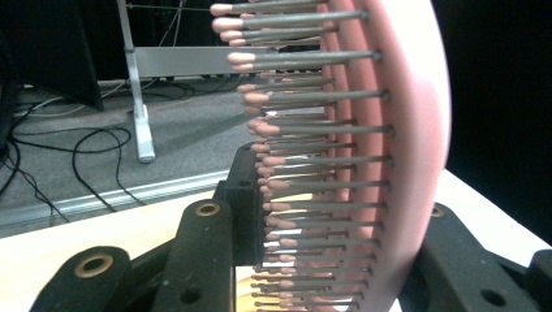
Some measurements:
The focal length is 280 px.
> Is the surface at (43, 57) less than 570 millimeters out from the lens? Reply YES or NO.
NO
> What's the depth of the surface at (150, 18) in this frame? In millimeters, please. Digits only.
1511
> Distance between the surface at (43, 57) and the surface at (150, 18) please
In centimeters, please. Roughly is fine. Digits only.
54
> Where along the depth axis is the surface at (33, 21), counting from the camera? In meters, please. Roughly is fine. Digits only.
1.25
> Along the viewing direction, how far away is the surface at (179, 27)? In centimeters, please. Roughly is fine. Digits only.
160
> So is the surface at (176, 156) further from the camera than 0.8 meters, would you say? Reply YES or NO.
YES
